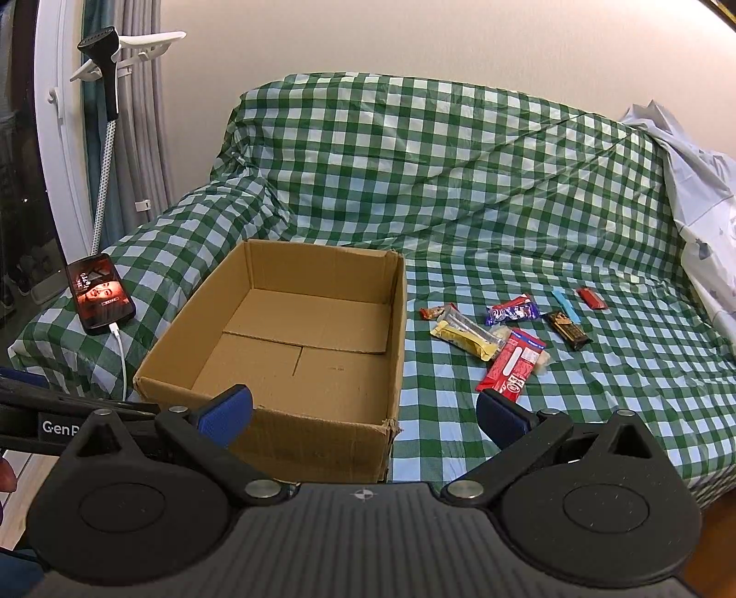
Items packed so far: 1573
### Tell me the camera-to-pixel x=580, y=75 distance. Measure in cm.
67.9 cm.

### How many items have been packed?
1573 items

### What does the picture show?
The picture shows a gripper in front of a covered sofa holding an open cardboard box and a scattering of wrapped snacks.

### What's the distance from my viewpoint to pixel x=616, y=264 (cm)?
76.7 cm.

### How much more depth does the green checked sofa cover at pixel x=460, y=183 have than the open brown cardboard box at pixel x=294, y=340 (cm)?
24.0 cm.

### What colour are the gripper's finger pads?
The gripper's finger pads are dark blue.

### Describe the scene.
A black gripper faces a sofa draped in checked fabric, with an empty cardboard box on the left and several wrapped snacks on the right. A phone with a charging cable plugged in is by the left armrest, next to a window with curtains.

